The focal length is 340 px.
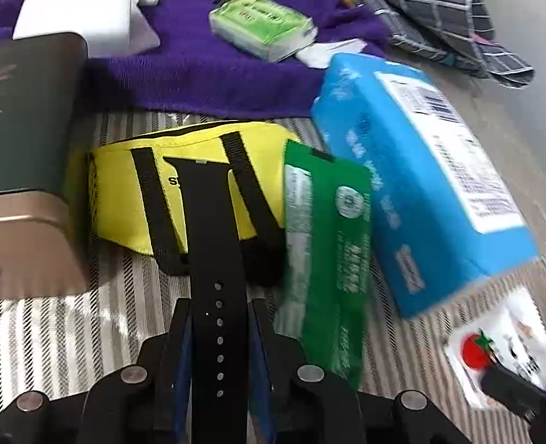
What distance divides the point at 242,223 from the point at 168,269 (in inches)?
1.55

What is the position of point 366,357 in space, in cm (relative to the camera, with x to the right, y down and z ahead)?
(4.9, 6.7, 15.8)

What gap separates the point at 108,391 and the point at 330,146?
0.634 ft

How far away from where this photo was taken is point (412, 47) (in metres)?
0.346

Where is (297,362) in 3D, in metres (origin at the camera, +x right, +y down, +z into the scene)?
(0.008, 0.038, 0.089)

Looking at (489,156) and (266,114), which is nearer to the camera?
(266,114)

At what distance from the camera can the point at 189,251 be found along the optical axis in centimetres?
12.1

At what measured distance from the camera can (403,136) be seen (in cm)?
16.1

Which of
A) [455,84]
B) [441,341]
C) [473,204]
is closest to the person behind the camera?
[473,204]

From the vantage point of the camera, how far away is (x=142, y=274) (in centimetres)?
14.5

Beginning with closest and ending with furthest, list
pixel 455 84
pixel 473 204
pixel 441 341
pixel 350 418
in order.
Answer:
pixel 350 418 < pixel 473 204 < pixel 441 341 < pixel 455 84

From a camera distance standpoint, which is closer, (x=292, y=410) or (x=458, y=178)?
(x=292, y=410)

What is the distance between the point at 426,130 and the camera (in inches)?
6.63

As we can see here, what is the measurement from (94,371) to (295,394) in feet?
0.294

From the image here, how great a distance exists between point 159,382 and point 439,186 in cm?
13.9

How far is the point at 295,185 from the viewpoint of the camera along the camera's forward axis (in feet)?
0.513

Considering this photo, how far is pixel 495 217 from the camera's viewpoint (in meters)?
0.150

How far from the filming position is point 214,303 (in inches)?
4.42

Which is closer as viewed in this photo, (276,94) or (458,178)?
(458,178)

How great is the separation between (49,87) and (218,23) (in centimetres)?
17.7

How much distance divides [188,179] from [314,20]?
0.873 feet

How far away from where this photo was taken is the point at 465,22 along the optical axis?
0.883 ft

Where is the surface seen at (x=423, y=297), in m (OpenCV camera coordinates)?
(0.074, 0.036, 0.152)
